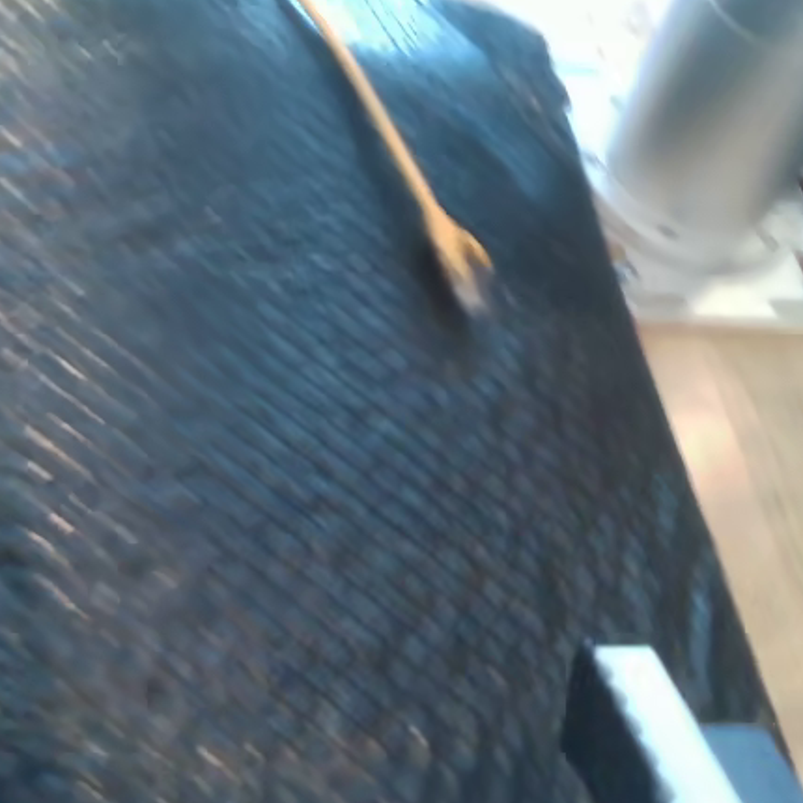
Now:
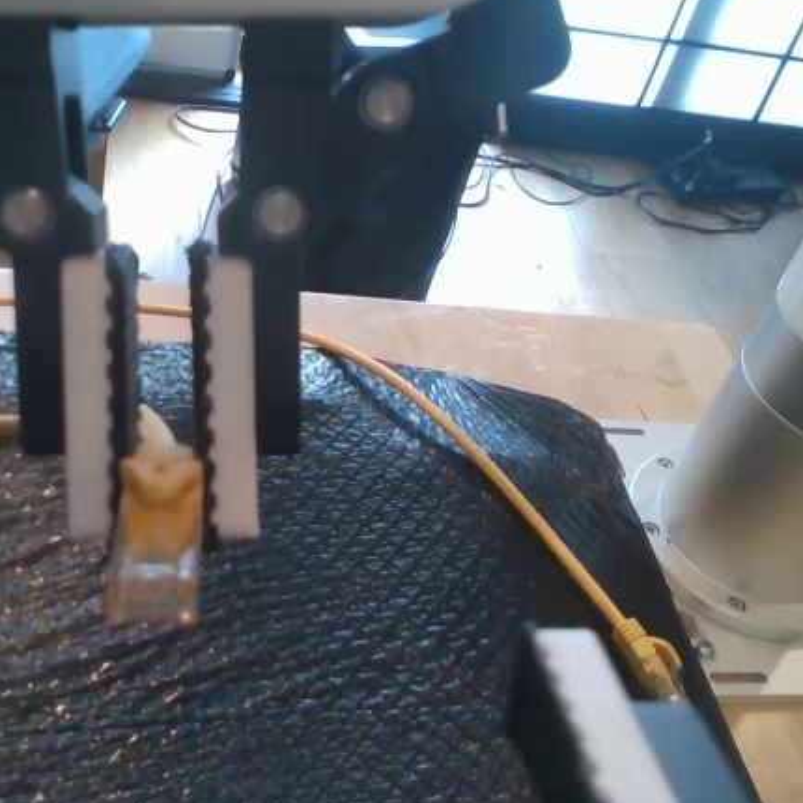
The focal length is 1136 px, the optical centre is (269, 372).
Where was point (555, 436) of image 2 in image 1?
[496, 45]
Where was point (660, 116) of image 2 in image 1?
out of view
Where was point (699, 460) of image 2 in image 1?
[646, 83]
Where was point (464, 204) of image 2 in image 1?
out of view
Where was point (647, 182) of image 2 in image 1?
out of view
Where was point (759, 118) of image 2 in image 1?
out of view
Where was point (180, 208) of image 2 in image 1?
out of view
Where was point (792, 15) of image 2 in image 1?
out of view
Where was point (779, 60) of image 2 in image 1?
out of view
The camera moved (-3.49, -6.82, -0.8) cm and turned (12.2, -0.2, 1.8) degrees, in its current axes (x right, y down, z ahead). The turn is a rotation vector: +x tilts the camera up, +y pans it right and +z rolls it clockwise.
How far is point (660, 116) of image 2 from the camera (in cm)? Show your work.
In image 1: out of view, so can't triangulate
Depth by eye ≈ 249.2 cm
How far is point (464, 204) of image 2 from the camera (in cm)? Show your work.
In image 1: out of view, so can't triangulate
Depth by eye ≈ 226.8 cm
